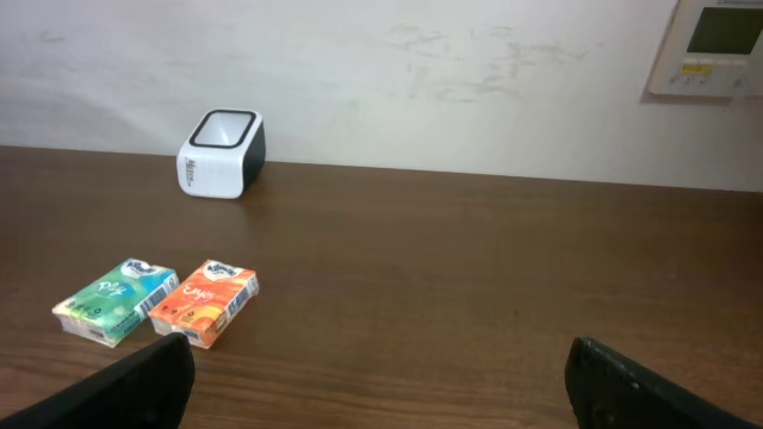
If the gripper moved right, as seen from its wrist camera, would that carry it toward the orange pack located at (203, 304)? No.
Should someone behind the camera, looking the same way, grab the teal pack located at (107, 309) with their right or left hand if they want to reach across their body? Right.
